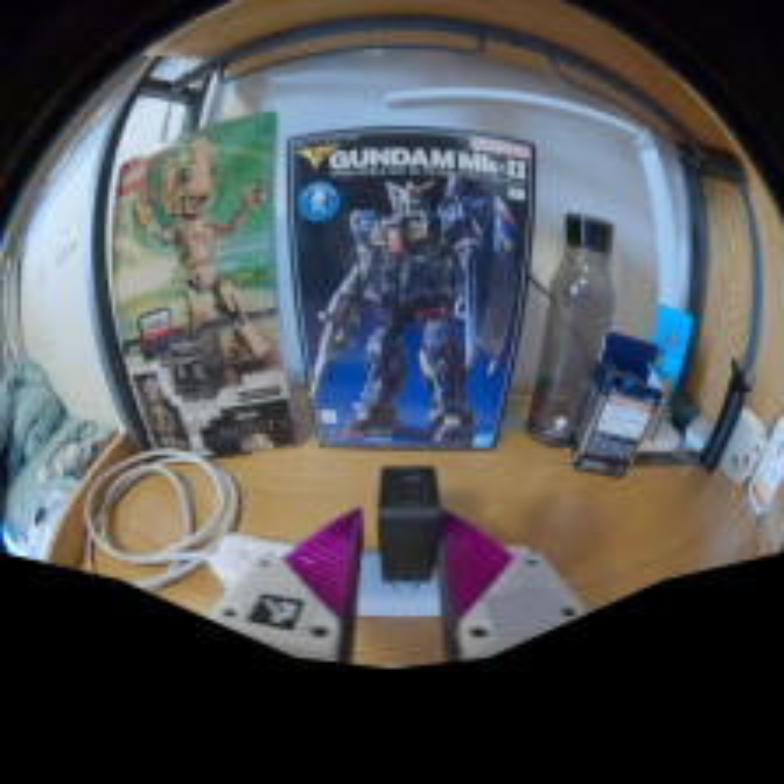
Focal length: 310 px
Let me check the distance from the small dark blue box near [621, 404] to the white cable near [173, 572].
41.8 centimetres
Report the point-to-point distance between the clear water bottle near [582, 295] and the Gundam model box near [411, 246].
16.8 centimetres
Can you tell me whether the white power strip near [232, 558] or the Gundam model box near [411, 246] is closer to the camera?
The white power strip
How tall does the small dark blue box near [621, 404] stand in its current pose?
13.8 centimetres
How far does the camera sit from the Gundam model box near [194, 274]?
22.4 centimetres
